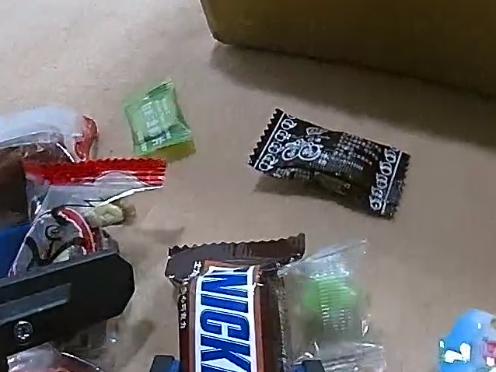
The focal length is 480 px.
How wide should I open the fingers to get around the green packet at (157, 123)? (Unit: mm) 23mm, roughly.
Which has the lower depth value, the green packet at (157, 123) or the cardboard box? I'd say the cardboard box.
